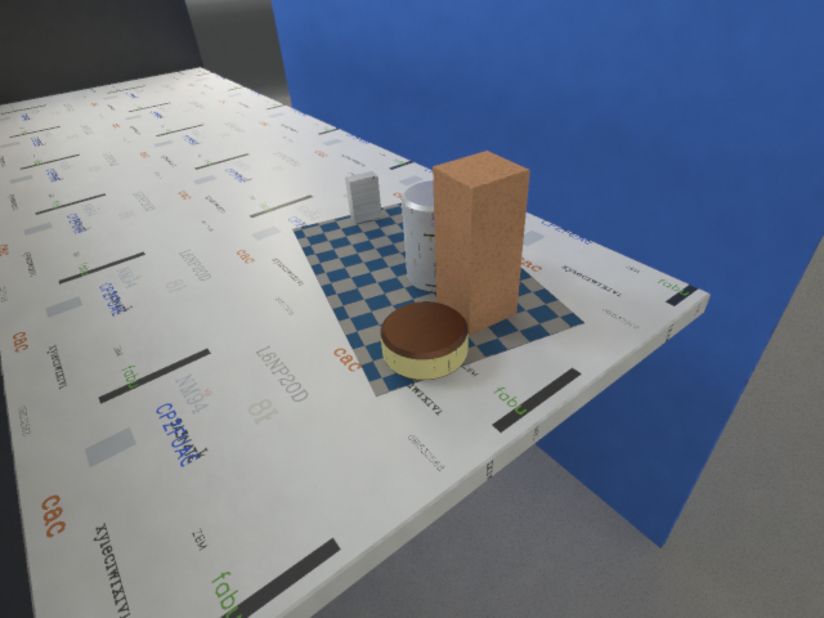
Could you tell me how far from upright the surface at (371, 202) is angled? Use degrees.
0
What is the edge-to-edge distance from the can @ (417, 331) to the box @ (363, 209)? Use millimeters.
252
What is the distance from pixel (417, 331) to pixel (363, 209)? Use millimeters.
303
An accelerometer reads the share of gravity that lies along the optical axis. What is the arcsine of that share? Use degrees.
38
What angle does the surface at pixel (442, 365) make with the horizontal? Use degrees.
90
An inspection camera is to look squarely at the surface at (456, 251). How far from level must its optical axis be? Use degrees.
0
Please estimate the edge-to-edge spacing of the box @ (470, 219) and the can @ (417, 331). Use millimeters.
8
